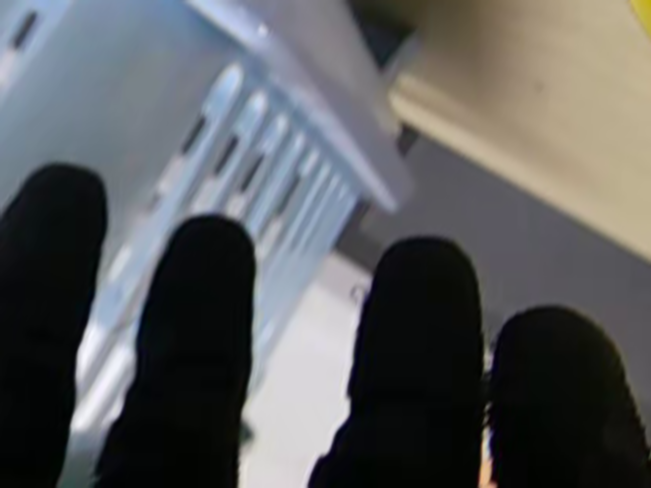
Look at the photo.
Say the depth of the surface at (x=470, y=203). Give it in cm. 59.7cm.
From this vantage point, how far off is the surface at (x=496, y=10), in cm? 29.9cm.
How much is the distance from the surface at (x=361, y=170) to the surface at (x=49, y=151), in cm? 16.6cm.
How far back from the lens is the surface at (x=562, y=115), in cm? 36.6cm.
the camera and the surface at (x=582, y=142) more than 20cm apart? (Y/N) Y.
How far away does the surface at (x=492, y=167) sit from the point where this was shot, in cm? 54.2cm.
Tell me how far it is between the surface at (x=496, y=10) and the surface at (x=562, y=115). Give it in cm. 8.0cm.
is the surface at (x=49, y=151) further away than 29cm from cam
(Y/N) N.
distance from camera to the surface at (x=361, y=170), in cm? 32.6cm.
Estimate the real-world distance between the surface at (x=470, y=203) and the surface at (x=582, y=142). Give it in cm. 21.1cm.
